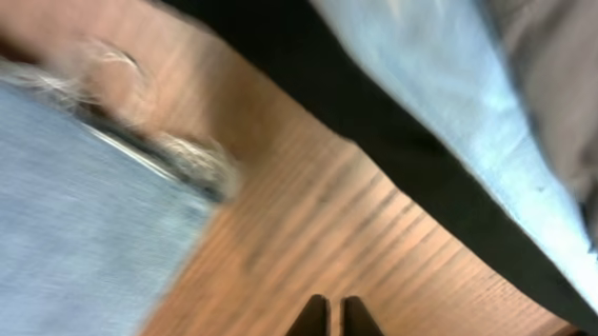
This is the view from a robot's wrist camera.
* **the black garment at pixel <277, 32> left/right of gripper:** left
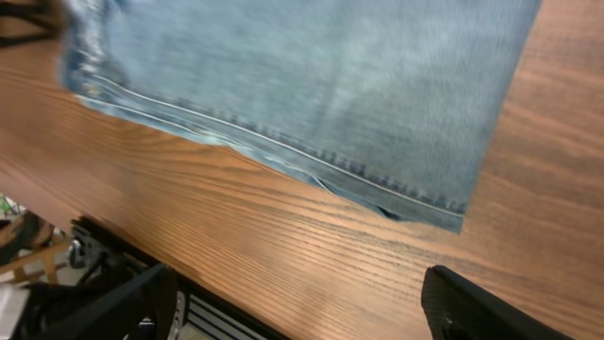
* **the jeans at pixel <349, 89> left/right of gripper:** right
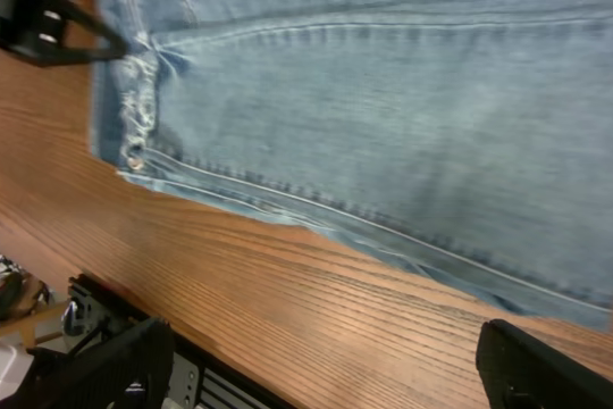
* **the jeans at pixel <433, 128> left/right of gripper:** right
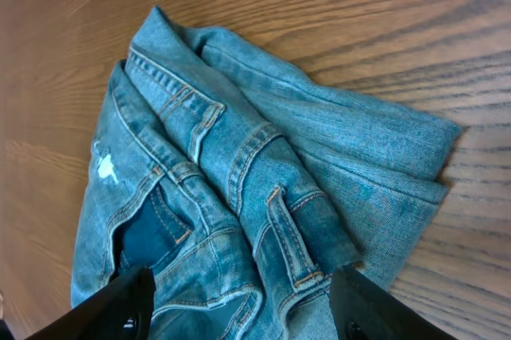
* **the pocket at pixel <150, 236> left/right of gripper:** left
